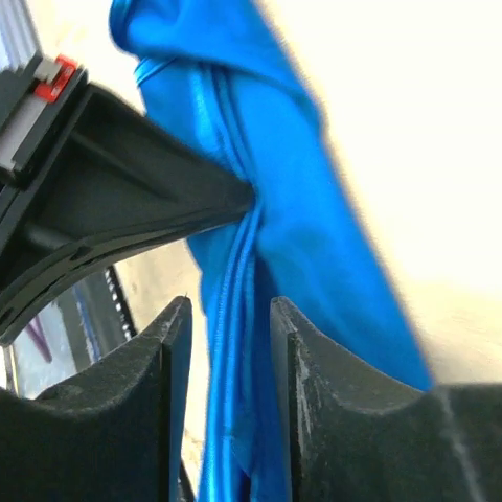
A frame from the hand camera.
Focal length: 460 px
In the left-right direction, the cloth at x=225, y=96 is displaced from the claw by 3 millimeters to the left.
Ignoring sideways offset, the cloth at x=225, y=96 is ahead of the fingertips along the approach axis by 101 millimeters.
